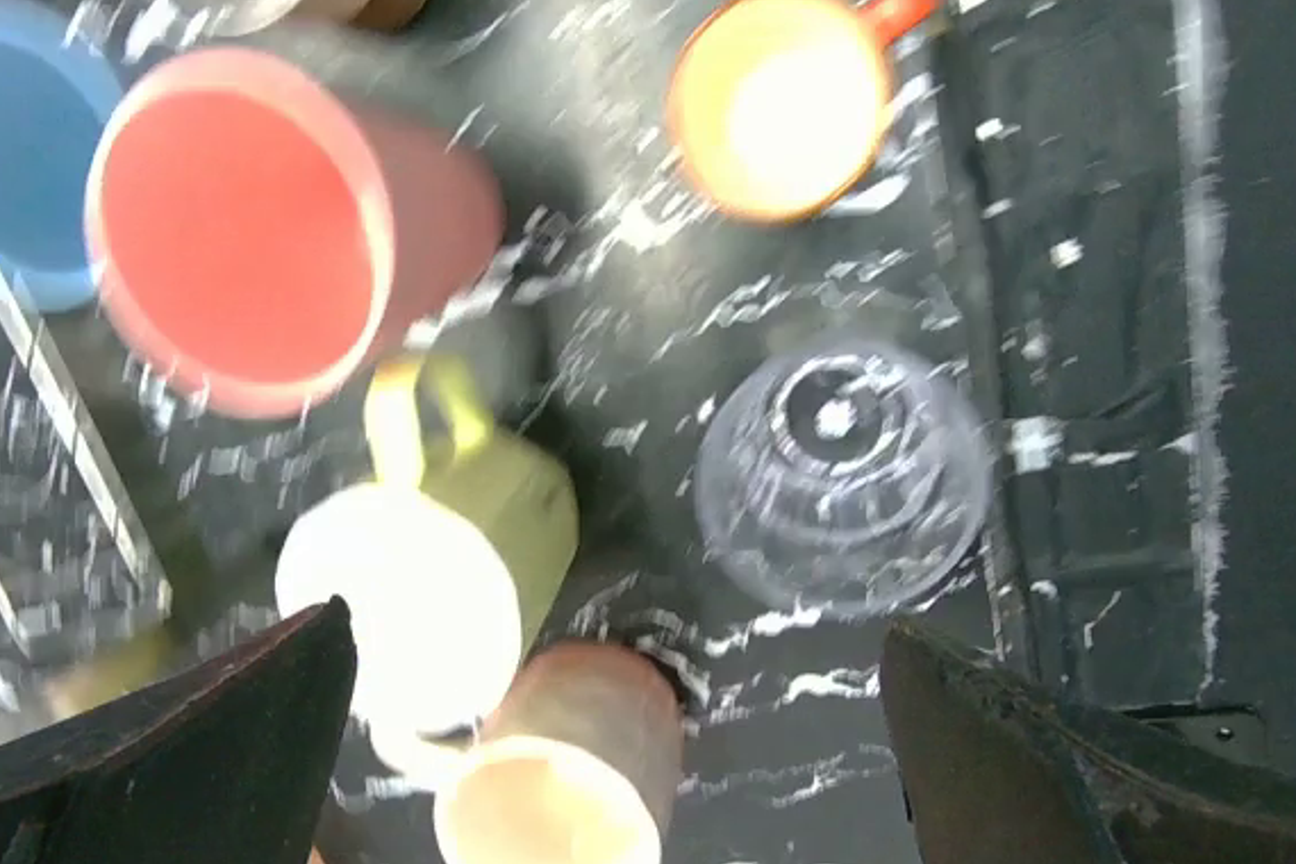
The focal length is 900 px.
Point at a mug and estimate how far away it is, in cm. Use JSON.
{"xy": [278, 226], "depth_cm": 29.2}
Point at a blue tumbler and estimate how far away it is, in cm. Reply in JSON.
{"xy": [14, 98], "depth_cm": 28.0}
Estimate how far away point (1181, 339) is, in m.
0.312
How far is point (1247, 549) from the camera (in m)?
0.330
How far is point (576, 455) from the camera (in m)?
0.374
